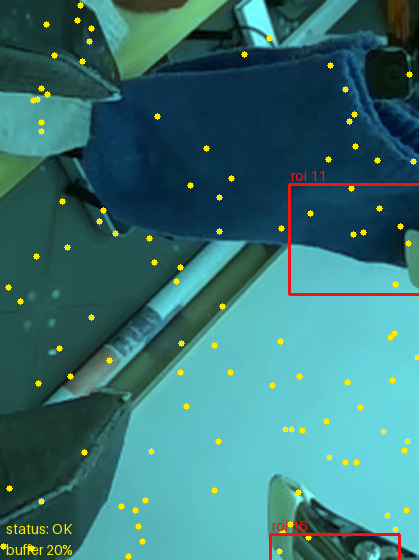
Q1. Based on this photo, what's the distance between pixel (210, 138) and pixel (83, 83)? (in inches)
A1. 11.7 inches

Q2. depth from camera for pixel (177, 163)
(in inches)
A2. 15.8 inches

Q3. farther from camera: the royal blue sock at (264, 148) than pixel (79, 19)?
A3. Yes

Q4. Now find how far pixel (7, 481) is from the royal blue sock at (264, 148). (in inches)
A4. 11.7 inches

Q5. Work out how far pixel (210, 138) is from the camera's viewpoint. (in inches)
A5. 15.0 inches

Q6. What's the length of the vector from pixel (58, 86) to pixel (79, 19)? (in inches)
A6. 0.4 inches

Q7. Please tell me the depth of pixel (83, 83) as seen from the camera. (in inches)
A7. 3.5 inches

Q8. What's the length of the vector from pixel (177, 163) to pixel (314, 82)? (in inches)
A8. 3.8 inches

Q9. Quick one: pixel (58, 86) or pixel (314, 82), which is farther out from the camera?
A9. Pixel (314, 82)

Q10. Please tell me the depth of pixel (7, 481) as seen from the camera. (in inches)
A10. 3.0 inches

